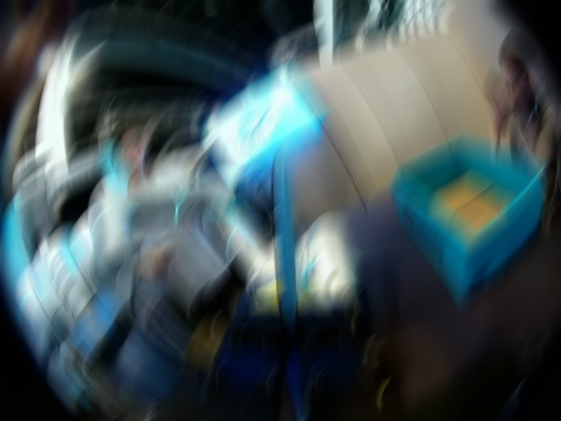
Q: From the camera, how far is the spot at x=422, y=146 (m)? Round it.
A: 1.6 m
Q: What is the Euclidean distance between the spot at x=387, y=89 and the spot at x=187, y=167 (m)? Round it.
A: 2.7 m
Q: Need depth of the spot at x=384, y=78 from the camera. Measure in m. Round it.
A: 1.4 m
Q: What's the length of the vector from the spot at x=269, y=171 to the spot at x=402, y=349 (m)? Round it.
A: 2.1 m
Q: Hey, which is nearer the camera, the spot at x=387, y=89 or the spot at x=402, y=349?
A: The spot at x=402, y=349
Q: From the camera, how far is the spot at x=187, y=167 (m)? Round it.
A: 2.2 m
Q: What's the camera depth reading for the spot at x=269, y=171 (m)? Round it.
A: 2.2 m
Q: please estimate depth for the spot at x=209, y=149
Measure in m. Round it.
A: 2.2 m
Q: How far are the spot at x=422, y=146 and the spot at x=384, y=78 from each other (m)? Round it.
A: 0.9 m
